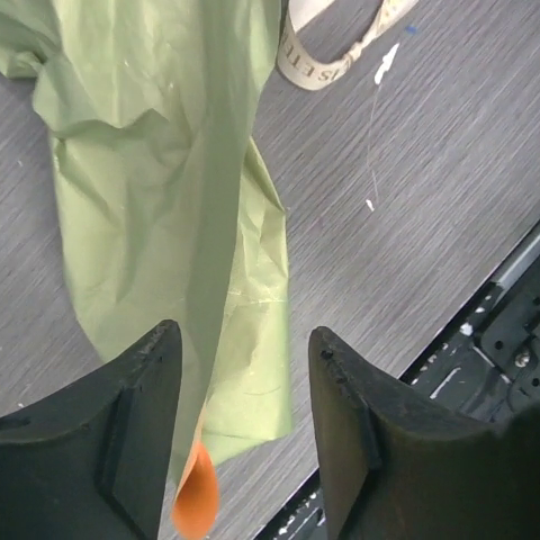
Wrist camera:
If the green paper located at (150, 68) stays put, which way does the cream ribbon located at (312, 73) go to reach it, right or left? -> left
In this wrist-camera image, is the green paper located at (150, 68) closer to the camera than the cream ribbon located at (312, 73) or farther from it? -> closer
